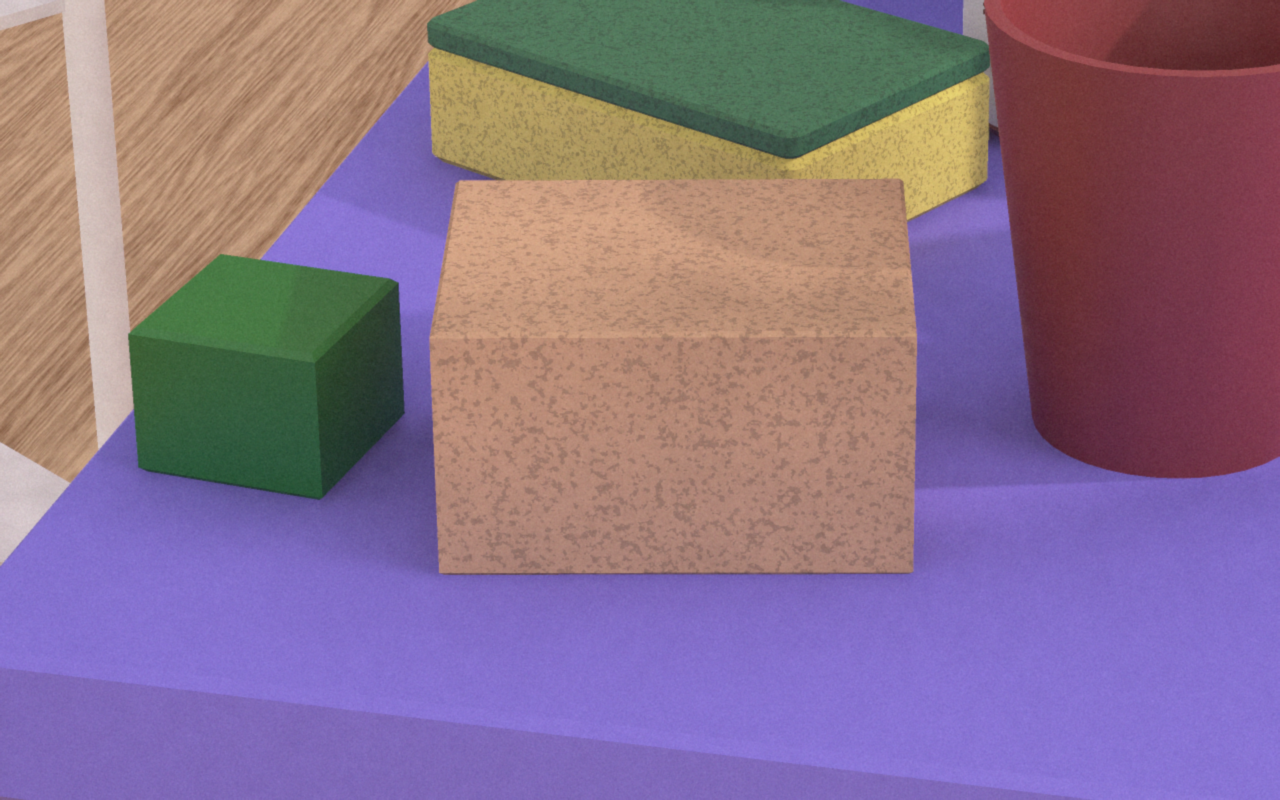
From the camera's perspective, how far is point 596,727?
0.663 metres

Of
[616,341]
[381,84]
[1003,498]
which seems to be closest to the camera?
[616,341]

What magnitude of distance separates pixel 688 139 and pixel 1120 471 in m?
0.133

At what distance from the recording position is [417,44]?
2.633 meters

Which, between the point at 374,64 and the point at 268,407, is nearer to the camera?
the point at 268,407

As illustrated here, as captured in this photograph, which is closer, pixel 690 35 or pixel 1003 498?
pixel 1003 498

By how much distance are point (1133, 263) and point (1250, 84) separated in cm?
4.1

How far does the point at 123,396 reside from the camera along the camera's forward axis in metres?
1.986

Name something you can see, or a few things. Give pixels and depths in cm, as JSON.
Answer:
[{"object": "sponge", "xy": [709, 93], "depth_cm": 82.7}, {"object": "block", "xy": [267, 375], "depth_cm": 72.8}]

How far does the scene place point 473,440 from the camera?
69.8cm

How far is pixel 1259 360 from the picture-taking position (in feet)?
2.391

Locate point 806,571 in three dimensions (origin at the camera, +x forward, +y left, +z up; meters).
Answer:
(0.707, -0.029, -0.030)

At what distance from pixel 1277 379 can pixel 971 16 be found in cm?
17.4

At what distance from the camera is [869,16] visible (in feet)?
2.841

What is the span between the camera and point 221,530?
72.7 cm

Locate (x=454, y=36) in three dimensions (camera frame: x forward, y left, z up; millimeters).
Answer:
(863, 40, 78)

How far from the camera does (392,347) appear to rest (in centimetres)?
75.6

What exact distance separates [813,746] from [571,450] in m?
0.075
